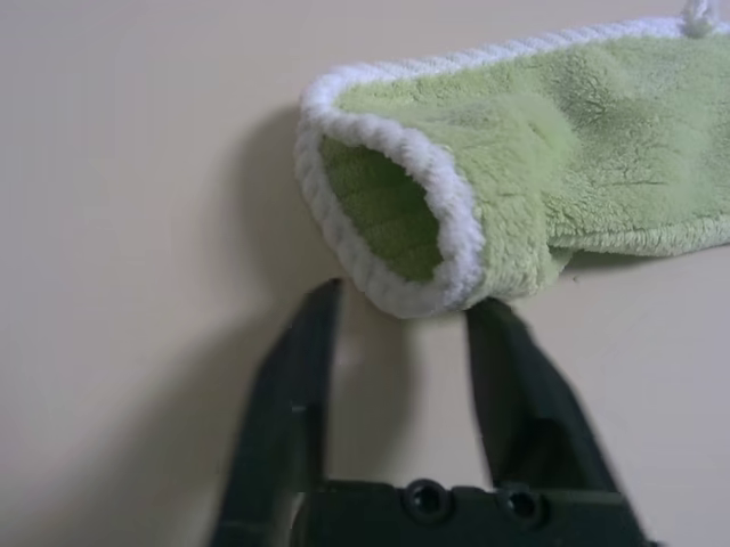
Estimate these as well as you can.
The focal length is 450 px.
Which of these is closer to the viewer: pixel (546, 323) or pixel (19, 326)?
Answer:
pixel (19, 326)
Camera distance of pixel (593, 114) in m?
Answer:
0.158
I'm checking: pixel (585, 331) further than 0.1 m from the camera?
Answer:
yes
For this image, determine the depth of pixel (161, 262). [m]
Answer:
0.140
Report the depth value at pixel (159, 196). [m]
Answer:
0.148
